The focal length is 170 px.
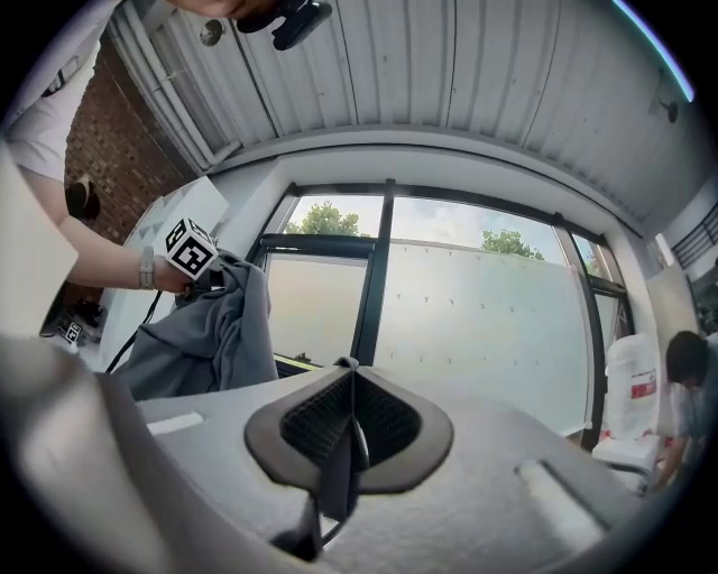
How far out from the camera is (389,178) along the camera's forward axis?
1242 mm

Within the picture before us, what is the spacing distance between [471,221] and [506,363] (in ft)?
3.246

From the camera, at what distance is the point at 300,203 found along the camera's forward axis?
1.437 metres

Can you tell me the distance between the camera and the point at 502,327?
2.501ft

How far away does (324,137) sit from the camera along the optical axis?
107.9 centimetres

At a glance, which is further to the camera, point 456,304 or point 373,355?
point 456,304

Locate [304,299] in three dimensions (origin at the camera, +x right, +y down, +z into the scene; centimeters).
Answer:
(-33.2, 10.3, 108.0)

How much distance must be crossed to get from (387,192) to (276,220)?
90.9 cm

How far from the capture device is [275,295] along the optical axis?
1.132 metres

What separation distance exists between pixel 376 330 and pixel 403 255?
0.523 metres

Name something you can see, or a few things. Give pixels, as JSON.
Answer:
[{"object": "garment", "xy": [201, 338]}]

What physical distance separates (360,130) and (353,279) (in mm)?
1127

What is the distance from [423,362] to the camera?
2.531ft

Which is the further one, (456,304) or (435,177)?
(435,177)

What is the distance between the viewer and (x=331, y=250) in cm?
105.5

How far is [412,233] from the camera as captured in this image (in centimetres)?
110.5

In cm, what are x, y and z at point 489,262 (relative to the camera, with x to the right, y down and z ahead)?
(86.9, -13.8, 93.1)

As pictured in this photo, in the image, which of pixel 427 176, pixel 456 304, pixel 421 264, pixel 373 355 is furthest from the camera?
pixel 427 176
